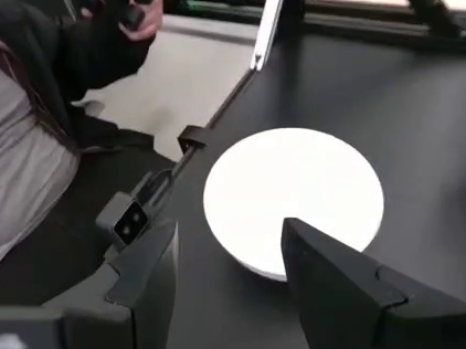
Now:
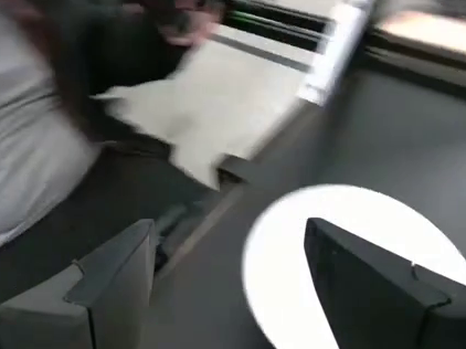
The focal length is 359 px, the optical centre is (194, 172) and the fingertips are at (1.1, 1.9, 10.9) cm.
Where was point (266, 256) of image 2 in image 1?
[229, 204]
